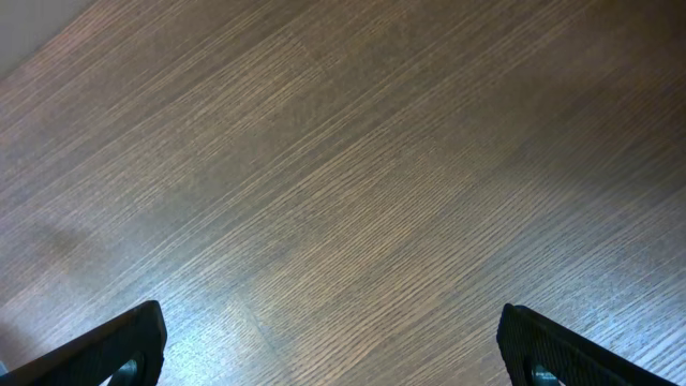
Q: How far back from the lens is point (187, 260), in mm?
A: About 283 mm.
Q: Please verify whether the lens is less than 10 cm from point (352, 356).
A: No.
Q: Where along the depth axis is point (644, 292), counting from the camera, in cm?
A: About 25.6 cm.
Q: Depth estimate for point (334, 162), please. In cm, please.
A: About 28.1 cm.
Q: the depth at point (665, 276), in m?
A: About 0.256 m.
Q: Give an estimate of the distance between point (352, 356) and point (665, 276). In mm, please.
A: About 241 mm.
